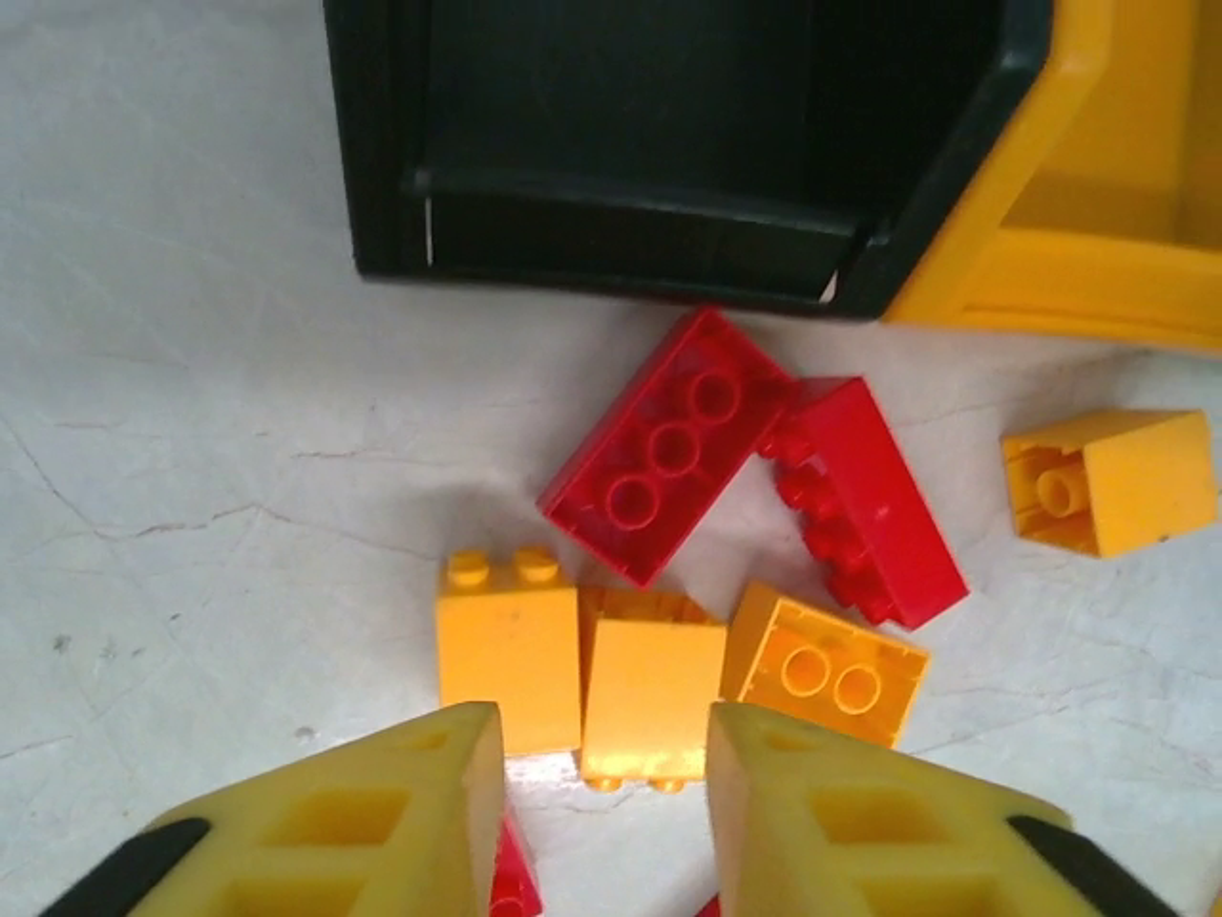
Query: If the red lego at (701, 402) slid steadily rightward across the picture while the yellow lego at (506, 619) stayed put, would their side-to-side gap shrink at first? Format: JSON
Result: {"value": "no"}
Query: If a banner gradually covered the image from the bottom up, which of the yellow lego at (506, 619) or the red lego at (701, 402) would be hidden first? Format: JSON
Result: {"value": "the yellow lego"}
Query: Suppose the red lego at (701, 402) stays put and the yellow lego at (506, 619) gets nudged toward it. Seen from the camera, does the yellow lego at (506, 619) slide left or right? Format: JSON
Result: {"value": "right"}
